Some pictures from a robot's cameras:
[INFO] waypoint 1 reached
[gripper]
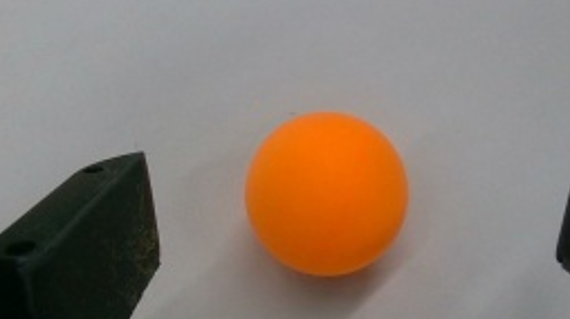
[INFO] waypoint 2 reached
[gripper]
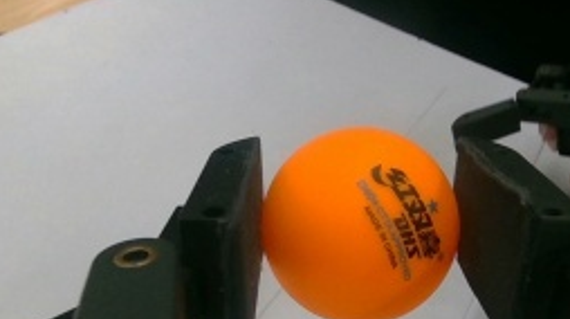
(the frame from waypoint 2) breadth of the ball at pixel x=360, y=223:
1.7 inches
